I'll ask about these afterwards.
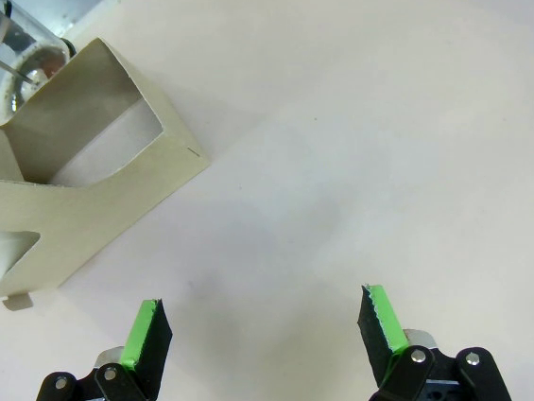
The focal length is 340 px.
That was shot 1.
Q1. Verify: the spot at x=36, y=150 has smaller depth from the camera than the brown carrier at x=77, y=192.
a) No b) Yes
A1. a

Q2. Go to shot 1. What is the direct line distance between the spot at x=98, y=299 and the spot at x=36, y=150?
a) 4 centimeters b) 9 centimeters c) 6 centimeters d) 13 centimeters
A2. d

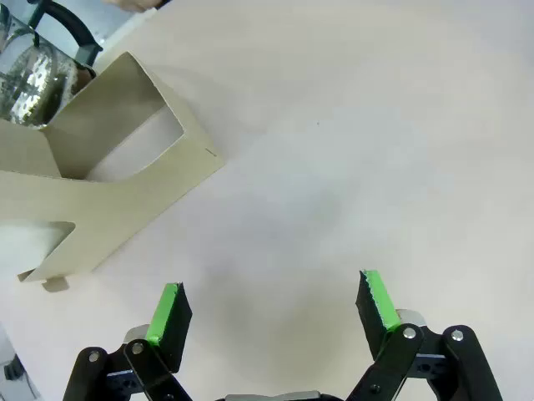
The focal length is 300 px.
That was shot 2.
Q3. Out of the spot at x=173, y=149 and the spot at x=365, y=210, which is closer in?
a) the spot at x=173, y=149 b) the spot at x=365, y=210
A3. a

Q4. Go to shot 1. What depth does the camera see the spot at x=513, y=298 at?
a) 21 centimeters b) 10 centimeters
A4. a

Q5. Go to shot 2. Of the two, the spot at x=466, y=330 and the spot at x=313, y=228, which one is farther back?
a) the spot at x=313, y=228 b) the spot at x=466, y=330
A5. a

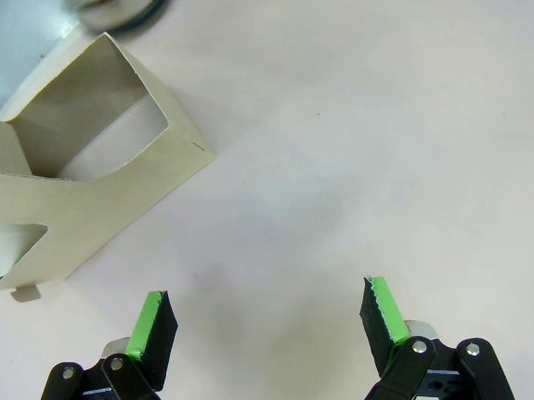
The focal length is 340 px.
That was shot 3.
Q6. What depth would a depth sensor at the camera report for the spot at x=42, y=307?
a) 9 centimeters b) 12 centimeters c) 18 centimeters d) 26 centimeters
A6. d

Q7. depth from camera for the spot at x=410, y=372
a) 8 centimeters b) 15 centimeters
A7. a

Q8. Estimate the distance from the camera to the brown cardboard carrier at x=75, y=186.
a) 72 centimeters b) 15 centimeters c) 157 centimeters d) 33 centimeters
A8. b

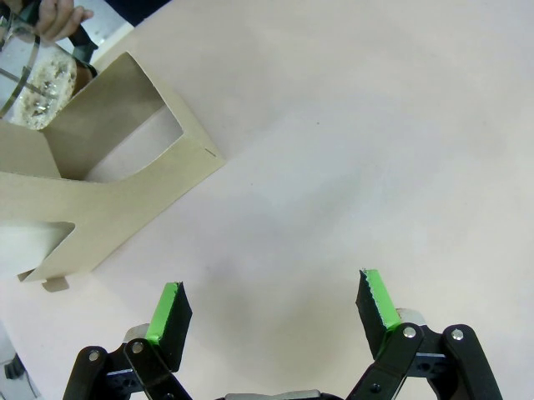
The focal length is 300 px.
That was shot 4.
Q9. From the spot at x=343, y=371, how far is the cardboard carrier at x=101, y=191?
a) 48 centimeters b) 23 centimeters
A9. b

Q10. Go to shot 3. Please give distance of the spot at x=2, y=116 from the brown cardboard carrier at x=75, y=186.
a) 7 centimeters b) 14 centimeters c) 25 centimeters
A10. c

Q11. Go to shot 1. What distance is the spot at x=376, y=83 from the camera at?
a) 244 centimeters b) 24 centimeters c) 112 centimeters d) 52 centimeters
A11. b

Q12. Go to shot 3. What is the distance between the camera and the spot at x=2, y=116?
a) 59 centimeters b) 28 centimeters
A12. b

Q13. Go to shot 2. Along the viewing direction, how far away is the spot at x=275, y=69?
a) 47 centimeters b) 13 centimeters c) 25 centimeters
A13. c

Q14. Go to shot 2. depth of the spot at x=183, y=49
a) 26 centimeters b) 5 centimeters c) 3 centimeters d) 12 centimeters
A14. a

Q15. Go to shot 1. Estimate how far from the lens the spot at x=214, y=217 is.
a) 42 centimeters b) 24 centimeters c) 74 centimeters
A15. b

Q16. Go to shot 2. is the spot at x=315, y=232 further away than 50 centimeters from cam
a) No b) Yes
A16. a

